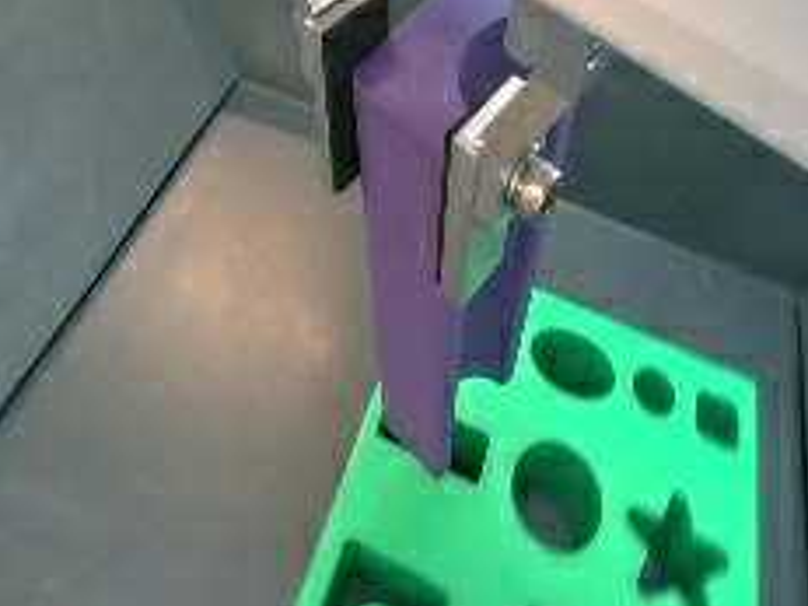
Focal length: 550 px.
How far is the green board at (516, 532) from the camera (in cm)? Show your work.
Real size: about 24.7 cm
Edge pixels: (327, 532), (757, 532)
Size in pixels = 757 - 327 = 430 px
Depth = focal length * real size / size in pixels = 550 * 24.7 / 430 = 31.6 cm
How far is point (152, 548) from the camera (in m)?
0.350
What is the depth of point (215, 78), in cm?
54.2
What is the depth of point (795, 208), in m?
0.421
